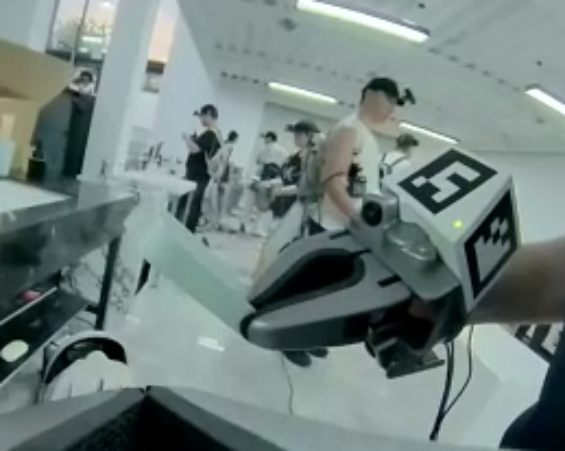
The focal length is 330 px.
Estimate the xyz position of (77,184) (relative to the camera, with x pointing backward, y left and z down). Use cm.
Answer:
(-101.6, 72.2, -15.4)

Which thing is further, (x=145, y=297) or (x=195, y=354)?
(x=145, y=297)

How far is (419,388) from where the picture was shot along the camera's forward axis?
2.228 meters

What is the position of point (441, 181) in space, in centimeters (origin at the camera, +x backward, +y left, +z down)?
(-23.6, -11.0, -2.9)

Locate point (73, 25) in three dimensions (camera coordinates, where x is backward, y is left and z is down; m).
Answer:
(-3.074, 2.357, -2.556)

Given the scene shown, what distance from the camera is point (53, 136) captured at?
5.735 feet

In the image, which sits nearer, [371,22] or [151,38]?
[151,38]

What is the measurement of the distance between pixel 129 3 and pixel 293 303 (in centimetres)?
249.3

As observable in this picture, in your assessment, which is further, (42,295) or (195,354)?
(195,354)

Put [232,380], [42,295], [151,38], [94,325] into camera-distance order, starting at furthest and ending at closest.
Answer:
[151,38], [232,380], [94,325], [42,295]

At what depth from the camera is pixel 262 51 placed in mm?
4789

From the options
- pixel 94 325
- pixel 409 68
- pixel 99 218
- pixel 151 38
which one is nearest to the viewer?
pixel 99 218

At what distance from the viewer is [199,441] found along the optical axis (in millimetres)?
74

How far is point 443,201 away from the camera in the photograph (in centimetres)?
22.3

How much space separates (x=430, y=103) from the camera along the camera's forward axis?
17.114 feet

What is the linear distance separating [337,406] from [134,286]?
1289 millimetres

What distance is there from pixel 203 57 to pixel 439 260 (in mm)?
4883

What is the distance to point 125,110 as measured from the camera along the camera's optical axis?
1.963 metres

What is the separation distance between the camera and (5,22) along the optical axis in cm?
102.5

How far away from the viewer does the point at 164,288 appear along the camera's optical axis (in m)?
2.369

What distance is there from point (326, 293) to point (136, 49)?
231.1 cm

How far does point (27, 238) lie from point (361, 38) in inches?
174.62

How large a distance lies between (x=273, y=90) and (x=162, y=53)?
1.763 metres
